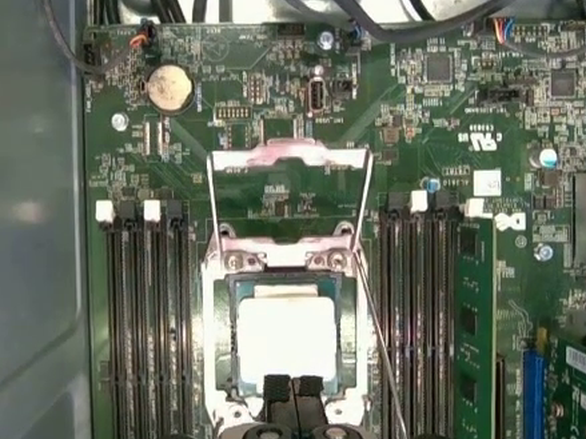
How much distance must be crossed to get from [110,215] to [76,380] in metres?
0.077

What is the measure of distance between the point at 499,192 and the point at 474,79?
0.177ft

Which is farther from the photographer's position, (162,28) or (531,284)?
(531,284)

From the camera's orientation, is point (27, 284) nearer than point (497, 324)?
Yes

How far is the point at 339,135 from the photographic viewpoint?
24.4 centimetres

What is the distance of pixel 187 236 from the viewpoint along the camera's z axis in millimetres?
241

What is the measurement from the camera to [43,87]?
0.196 metres

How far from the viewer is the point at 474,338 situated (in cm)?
23.3

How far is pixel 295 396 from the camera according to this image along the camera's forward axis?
147 millimetres

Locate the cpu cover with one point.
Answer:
[290,155]

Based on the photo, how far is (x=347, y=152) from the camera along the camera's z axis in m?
0.228

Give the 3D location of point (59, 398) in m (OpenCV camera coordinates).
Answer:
(-0.096, 0.074, 0.216)

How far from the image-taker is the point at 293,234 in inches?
9.66

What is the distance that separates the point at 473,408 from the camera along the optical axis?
0.237 meters

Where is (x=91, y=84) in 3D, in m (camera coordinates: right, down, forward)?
(-0.092, -0.062, 0.235)

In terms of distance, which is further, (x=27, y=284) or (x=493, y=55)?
(x=493, y=55)

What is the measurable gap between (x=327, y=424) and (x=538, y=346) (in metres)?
0.166

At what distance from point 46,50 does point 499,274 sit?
221 millimetres
